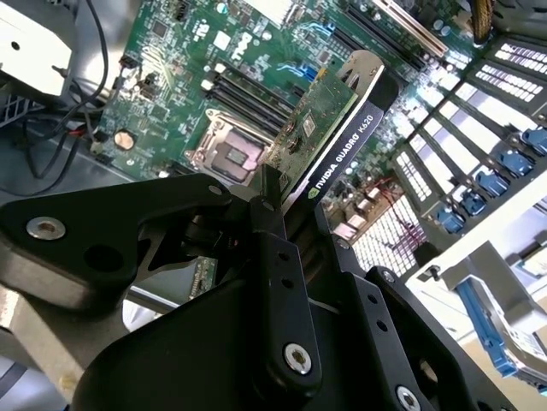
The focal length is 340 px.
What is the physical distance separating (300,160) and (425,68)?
0.254 meters

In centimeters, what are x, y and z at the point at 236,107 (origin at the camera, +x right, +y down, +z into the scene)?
(-3.7, -9.9, 34.4)

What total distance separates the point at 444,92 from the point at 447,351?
12.24 inches

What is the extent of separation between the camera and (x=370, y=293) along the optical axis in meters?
0.092

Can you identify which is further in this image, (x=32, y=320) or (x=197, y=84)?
(x=197, y=84)

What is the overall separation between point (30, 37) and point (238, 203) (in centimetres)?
23.9

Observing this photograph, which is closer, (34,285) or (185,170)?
(34,285)

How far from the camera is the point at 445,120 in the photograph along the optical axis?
0.316 meters

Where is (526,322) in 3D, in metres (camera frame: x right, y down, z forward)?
(0.250, 0.116, 0.331)

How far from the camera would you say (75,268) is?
61 mm

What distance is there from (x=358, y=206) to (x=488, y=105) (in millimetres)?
161

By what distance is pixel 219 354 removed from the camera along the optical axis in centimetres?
6.4

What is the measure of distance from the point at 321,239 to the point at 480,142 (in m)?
0.212

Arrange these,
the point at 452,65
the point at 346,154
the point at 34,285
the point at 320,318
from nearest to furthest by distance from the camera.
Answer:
1. the point at 34,285
2. the point at 320,318
3. the point at 346,154
4. the point at 452,65

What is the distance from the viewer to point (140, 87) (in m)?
0.337

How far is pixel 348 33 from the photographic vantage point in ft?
0.999

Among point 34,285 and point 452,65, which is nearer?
point 34,285

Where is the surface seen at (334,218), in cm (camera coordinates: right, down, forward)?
(7.4, 1.7, 40.2)

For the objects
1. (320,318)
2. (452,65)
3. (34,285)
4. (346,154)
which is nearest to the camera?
(34,285)

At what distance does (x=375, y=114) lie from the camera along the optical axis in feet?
0.388

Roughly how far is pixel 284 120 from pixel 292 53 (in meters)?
0.064

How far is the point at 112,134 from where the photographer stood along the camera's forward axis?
14.48 inches

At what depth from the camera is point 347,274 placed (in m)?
0.099
